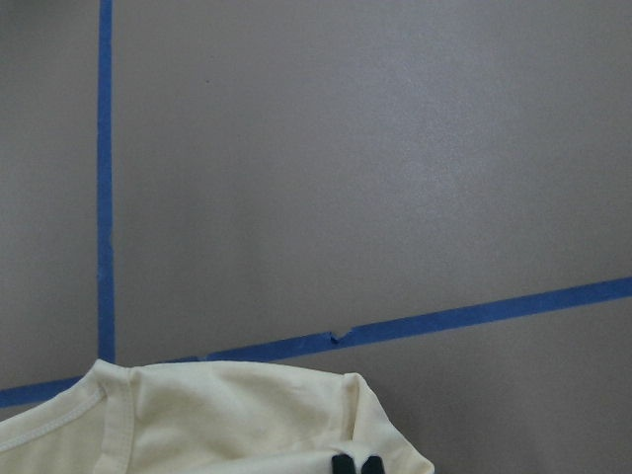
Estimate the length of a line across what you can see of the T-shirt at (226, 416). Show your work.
Physical span ≈ 20.3 cm
Edges: (13, 416), (386, 416)
Span in pixels = 386 - 13 = 373 px
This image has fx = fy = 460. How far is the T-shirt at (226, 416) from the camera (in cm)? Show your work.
Distance = focal length × physical span / span in pixels = 460 × 20.3 / 373 = 25.0 cm
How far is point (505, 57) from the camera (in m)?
0.293
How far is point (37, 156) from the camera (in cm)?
31.1
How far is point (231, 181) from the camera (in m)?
0.286
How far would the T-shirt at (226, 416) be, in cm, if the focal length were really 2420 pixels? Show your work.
Distance = focal length × physical span / span in pixels = 2420 × 20.3 / 373 = 131.7 cm
